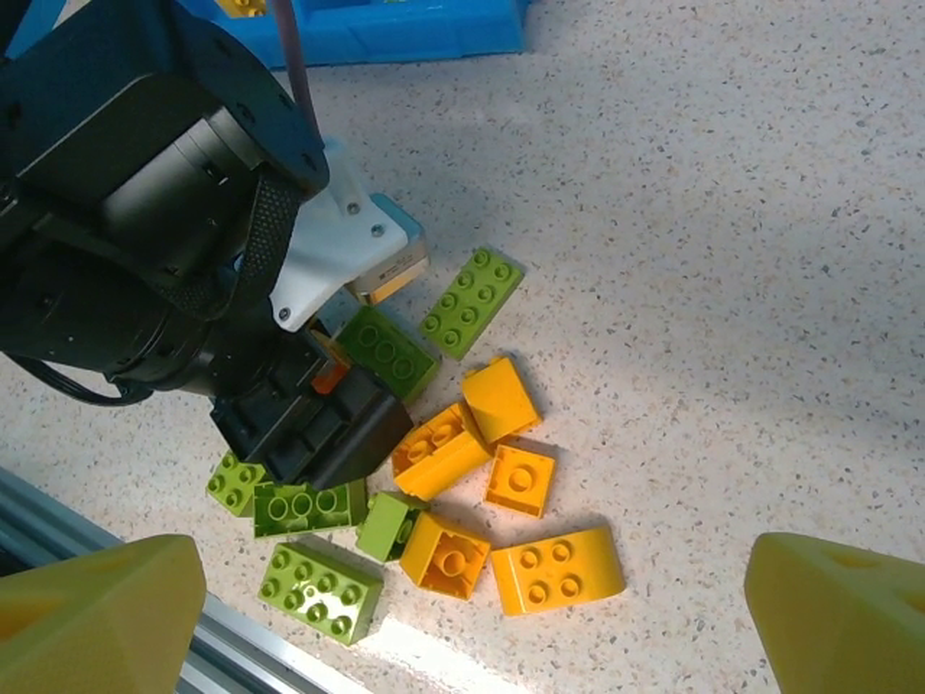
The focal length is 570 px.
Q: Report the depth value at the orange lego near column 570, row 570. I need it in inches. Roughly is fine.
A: I'd estimate 11 in.
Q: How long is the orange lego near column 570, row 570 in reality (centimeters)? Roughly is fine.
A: Around 6 cm long.
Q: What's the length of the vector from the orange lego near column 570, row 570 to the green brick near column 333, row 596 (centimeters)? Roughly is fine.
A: Around 13 cm, point to point.
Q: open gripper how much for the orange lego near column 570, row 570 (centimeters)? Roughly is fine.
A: Approximately 3 cm.
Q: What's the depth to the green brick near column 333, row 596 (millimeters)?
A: Its depth is about 303 mm.
